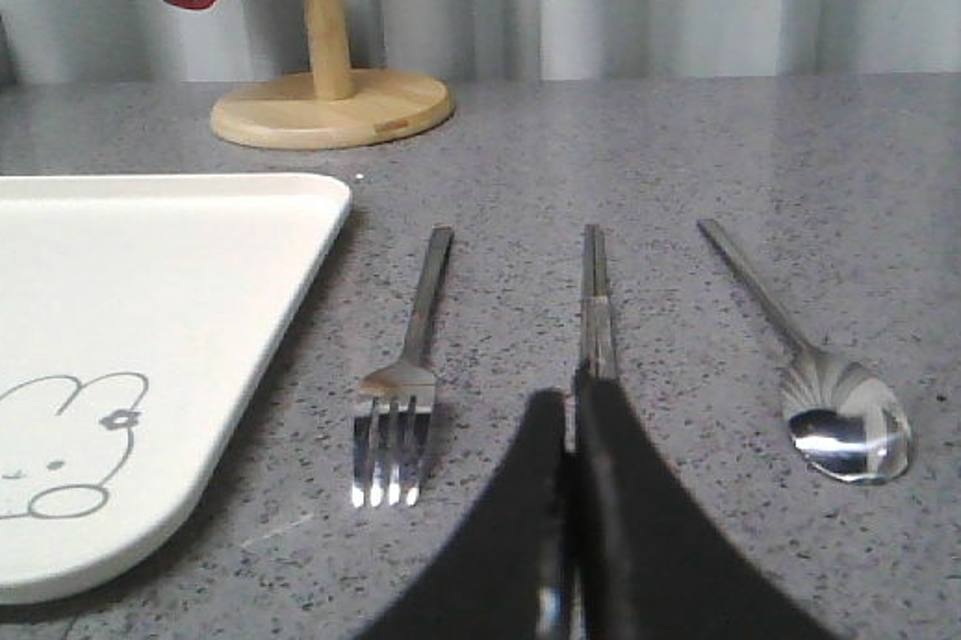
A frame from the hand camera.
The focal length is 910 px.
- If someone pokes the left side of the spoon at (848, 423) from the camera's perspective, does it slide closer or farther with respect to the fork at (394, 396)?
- farther
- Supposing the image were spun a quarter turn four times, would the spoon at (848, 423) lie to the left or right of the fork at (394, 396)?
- right
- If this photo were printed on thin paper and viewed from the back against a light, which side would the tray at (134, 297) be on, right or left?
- right
